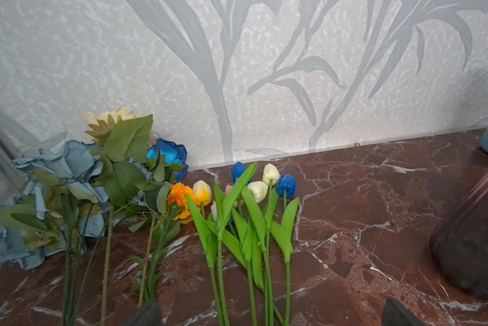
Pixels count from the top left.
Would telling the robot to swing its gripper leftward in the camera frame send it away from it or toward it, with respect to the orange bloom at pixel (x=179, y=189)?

toward it

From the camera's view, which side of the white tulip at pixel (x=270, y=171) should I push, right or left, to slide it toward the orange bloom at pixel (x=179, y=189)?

right

